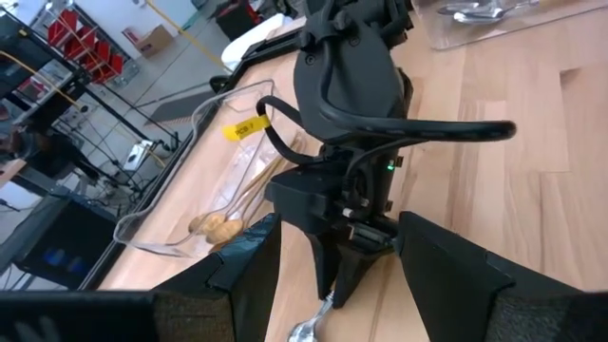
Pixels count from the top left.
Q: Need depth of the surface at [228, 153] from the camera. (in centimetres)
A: 58.5 centimetres
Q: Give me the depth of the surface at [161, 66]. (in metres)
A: 5.046 metres
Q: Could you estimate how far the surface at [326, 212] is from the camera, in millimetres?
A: 206 millimetres
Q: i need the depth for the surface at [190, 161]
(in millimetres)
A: 644 millimetres
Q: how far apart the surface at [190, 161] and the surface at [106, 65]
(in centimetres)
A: 580.2 centimetres
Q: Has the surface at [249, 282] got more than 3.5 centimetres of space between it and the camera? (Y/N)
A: Y
